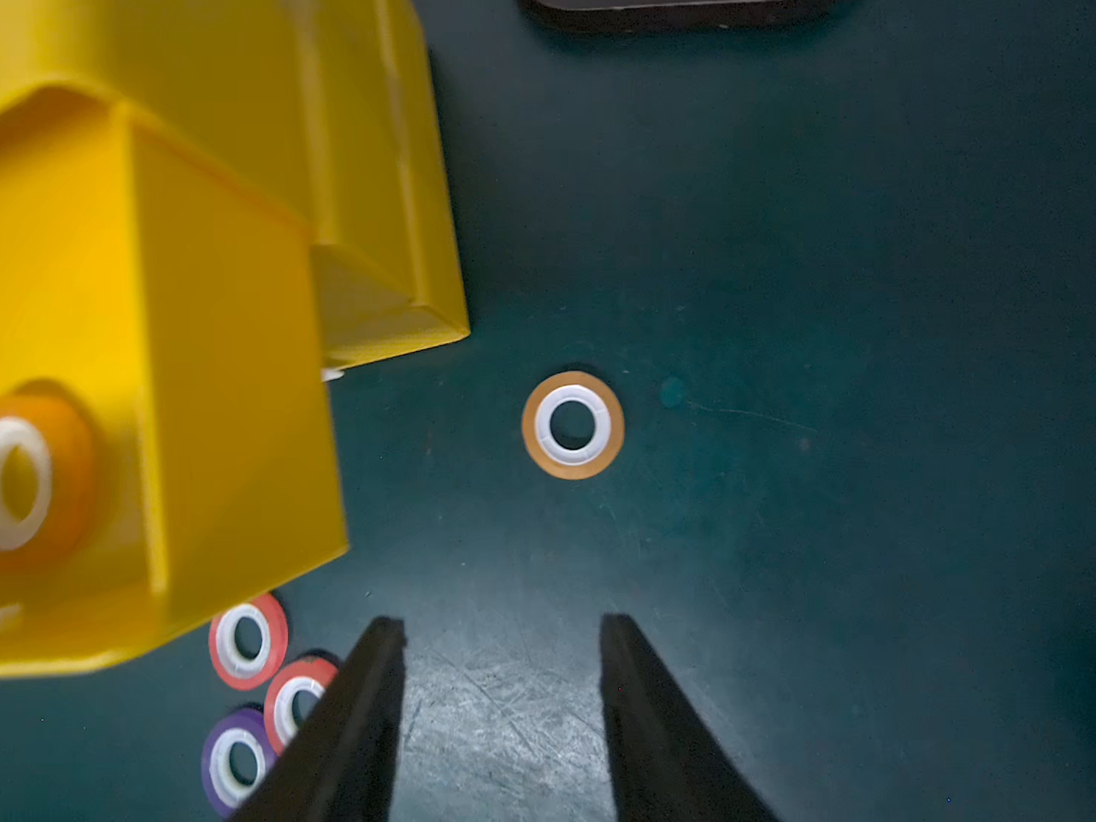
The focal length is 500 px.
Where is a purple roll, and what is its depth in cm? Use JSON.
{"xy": [240, 728], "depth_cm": 29.7}
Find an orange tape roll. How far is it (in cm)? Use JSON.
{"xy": [33, 427], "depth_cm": 14.8}
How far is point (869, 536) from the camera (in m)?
0.234
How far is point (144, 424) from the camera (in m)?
0.088
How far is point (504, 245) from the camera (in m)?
0.304
